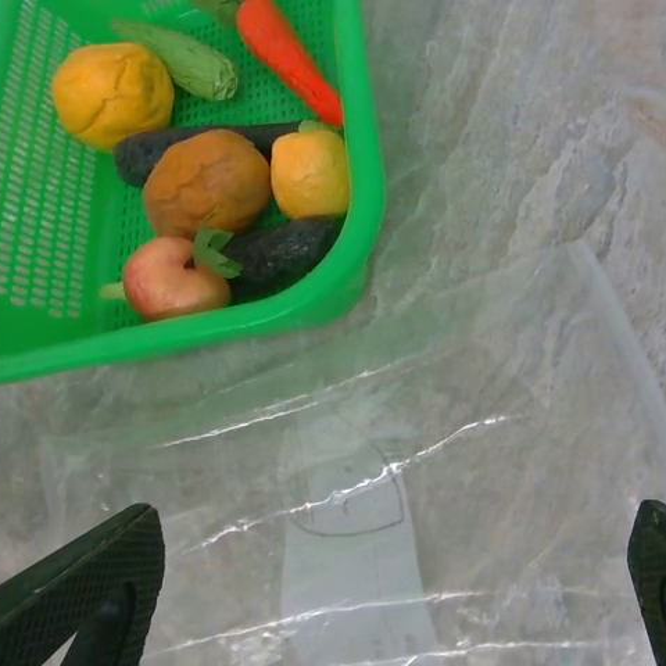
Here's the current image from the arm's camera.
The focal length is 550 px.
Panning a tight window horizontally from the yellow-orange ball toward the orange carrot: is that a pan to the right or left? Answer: right
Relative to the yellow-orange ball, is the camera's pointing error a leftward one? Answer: no
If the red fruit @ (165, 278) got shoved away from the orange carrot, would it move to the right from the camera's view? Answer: no
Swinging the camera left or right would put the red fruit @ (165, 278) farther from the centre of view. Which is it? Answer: right
